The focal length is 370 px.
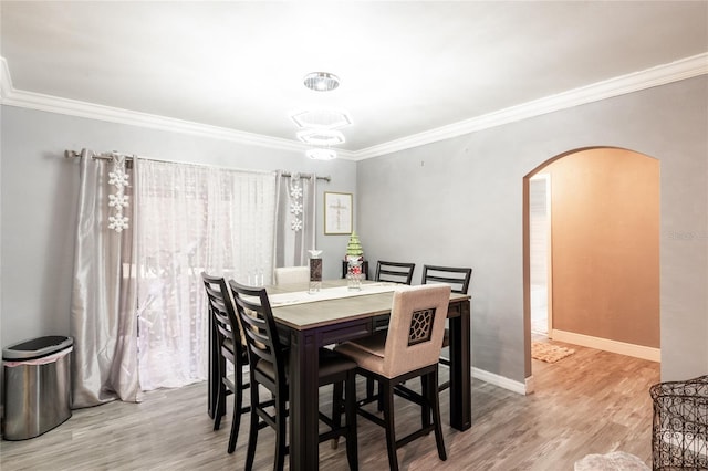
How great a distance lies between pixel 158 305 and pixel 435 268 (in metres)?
2.57

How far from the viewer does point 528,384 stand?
325cm

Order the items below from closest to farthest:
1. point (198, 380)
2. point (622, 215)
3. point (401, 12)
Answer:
point (401, 12) → point (198, 380) → point (622, 215)

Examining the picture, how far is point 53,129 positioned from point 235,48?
1.99 meters

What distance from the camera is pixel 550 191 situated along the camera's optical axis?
16.2ft

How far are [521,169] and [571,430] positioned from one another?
2.08m

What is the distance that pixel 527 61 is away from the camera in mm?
2422

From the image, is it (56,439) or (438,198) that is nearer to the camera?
(56,439)

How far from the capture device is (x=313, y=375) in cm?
191

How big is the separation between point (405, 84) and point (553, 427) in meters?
2.71

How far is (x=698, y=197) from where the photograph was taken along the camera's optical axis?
2.40 m

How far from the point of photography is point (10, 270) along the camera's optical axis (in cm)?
292

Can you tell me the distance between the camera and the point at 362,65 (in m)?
2.46

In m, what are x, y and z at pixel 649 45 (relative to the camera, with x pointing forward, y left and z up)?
(2.24, -1.78, 1.14)

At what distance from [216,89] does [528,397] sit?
3586 millimetres

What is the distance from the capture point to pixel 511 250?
11.1ft

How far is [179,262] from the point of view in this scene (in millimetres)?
3592

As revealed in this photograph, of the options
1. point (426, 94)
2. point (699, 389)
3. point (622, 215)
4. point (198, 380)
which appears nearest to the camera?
point (699, 389)

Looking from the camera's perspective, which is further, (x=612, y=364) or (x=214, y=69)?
(x=612, y=364)

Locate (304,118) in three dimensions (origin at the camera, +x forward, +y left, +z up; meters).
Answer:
(3.39, 0.45, 1.06)

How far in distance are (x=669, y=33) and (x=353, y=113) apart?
222 cm

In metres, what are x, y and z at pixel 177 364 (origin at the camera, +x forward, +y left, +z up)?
(3.55, 1.68, -1.23)

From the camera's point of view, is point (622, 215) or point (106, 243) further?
point (622, 215)
